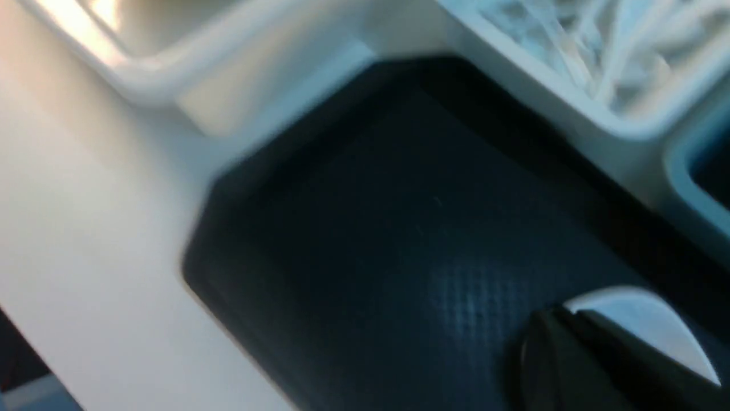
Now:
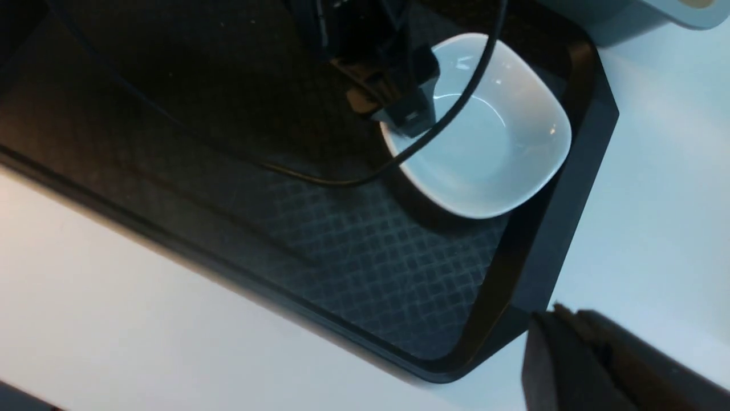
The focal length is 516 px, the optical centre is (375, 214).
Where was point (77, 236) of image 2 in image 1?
[251, 393]
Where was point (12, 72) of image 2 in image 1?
[246, 232]
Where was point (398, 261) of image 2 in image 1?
out of view
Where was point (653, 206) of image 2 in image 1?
out of view
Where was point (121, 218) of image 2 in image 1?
[289, 390]
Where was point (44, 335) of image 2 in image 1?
out of view
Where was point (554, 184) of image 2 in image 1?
out of view
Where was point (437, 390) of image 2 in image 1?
out of view
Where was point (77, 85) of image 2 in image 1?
[290, 257]
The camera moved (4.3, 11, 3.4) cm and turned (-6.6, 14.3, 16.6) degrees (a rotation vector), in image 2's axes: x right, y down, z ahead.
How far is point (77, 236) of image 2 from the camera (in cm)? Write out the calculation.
Match in image 1: (251, 393)
Lens distortion: small
Without the rotation = (251, 393) rotated by (6.6, -14.3, -16.6) degrees = (166, 389)
Shift in y = 389 − 236 = 153 px
Pixels from centre = 389 − 214 = 175 px
Depth = (focal length × move down − pixels from centre × move ahead) / shift = (516 × 11 − 175 × 3.4) / 153 = (5676 − 595) / 153 = 5081 / 153 = 33.2 cm
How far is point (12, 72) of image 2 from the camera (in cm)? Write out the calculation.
Match in image 1: (246, 232)
Lens distortion: small
Without the rotation = (246, 232) rotated by (6.6, -14.3, -16.6) degrees = (102, 231)
Shift in y = 231 − 72 = 159 px
Pixels from centre = 231 − 214 = 17 px
Depth = (focal length × move down − pixels from centre × move ahead) / shift = (516 × 11 − 17 × 3.4) / 159 = (5676 − 57.8) / 159 = 5618.2 / 159 = 35.3 cm
